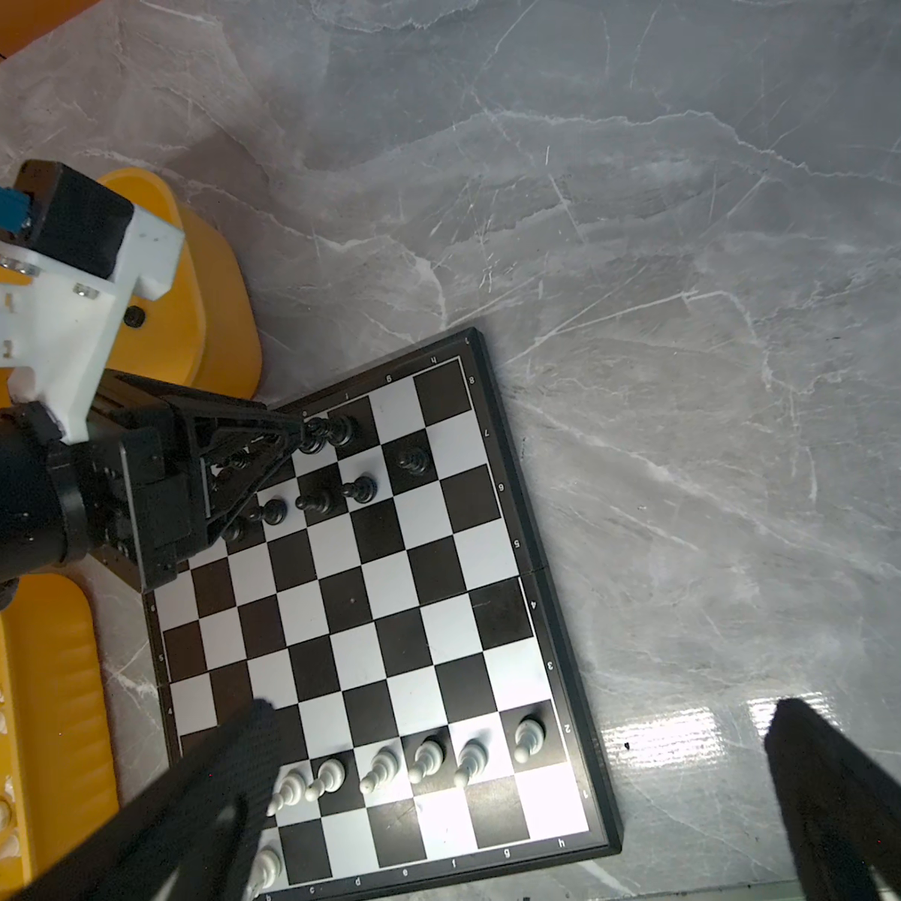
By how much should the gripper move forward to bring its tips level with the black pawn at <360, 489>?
19.8 cm
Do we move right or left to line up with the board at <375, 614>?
left
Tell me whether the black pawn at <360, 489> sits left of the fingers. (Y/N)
Y
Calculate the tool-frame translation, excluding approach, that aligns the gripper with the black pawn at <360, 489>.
9.3 cm left, 7.7 cm down
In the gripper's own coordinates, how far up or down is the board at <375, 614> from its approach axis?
14.4 cm down
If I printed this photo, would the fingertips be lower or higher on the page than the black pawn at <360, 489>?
lower
